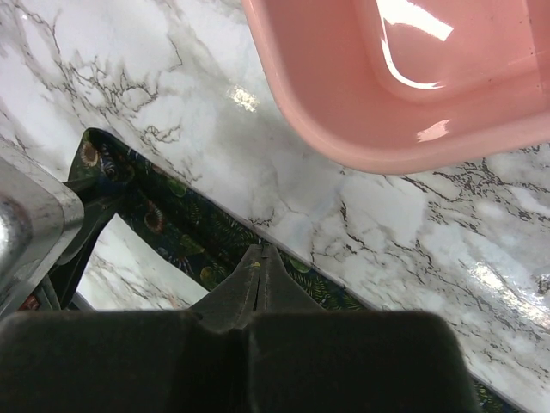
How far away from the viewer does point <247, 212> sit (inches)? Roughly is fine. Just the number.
8
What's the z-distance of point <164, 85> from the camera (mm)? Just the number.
198
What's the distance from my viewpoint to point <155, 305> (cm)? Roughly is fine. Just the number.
27
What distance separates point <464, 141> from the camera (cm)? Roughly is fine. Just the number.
7
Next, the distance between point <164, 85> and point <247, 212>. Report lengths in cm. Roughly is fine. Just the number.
9
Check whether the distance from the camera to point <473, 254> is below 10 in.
Yes
